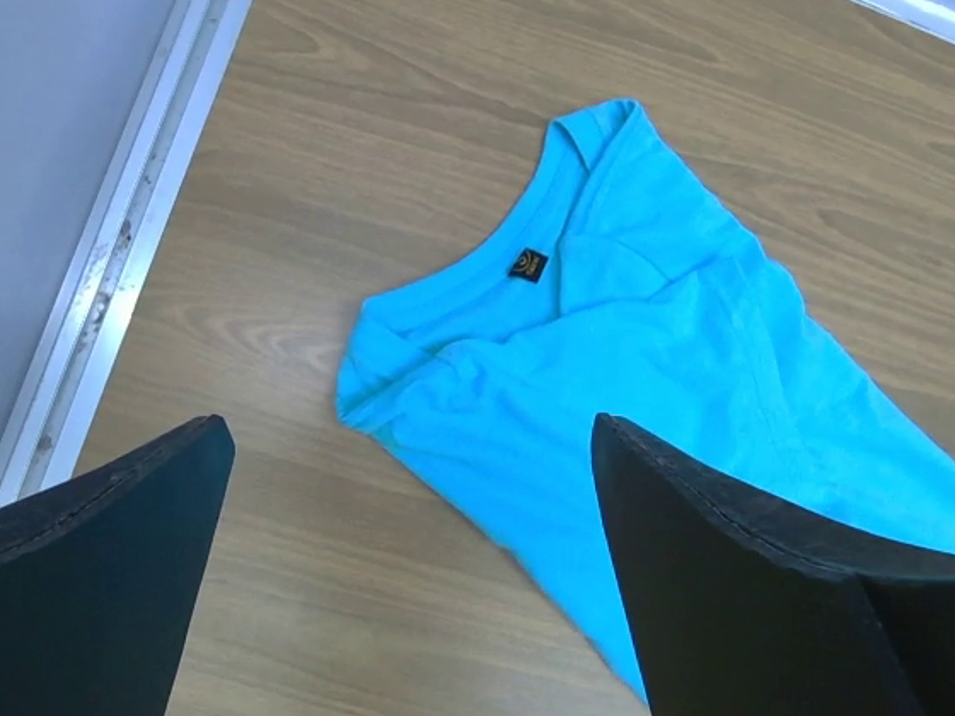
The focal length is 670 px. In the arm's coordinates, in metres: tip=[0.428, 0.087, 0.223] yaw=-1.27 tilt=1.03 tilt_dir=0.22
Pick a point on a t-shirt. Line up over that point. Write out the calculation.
T-shirt: pixel (619, 295)
Where the gripper would land: (375, 439)
Error right in the picture ≈ 0.134 m
Error up in the picture ≈ 0.078 m
Picture right, in the arm's axes = (cos(yaw), sin(yaw)) = (cos(-1.27), sin(-1.27)) = (0.296, -0.955)
Picture up, in the arm's axes = (-sin(yaw), cos(yaw)) = (0.955, 0.296)
Move = error right × picture right + error up × picture up = 0.134 × (0.296, -0.955) + 0.078 × (0.955, 0.296) = (0.114, -0.105) m
Goal = tip + move = (0.428, 0.087) + (0.114, -0.105) = (0.542, -0.018) m
Length of the move = √(0.114² + (-0.105)²) = 0.155 m
Lined up before moving (within 0.02 m)? 0.155 ≥ 0.02, so no
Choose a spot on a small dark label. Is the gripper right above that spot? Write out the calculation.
Small dark label: pixel (527, 268)
Where the gripper would land: (375, 439)
Error right in the picture ≈ 0.080 m
Error up in the picture ≈ 0.090 m
Picture right, in the arm's axes = (cos(yaw), sin(yaw)) = (cos(-1.27), sin(-1.27)) = (0.296, -0.955)
Picture up, in the arm's axes = (-sin(yaw), cos(yaw)) = (0.955, 0.296)
Move = error right × picture right + error up × picture up = 0.080 × (0.296, -0.955) + 0.090 × (0.955, 0.296) = (0.110, -0.050) m
Goal = tip + move = (0.428, 0.087) + (0.110, -0.050) = (0.538, 0.037) m
Length of the move = √(0.110² + (-0.050)²) = 0.121 m
Lined up (within 0.02 m)? 0.121 ≥ 0.02, so no
